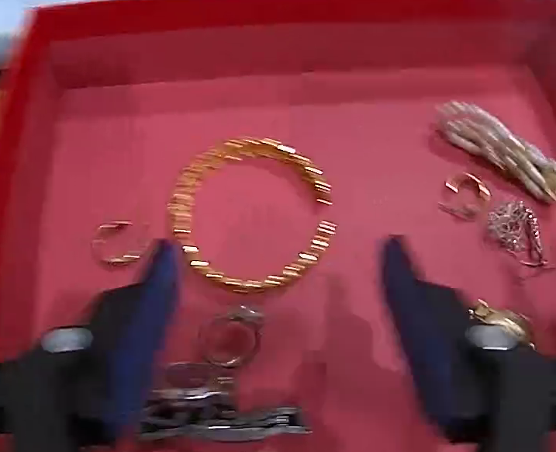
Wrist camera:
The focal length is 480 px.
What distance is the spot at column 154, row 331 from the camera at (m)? Roughly 0.10m.
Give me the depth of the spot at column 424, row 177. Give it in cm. Around 19cm.
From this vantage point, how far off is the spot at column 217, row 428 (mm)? I'd say 136mm.
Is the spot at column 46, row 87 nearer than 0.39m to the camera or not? yes
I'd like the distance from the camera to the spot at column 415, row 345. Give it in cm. Somewhere near 9cm.
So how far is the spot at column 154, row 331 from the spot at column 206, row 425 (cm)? Estimated: 6cm.
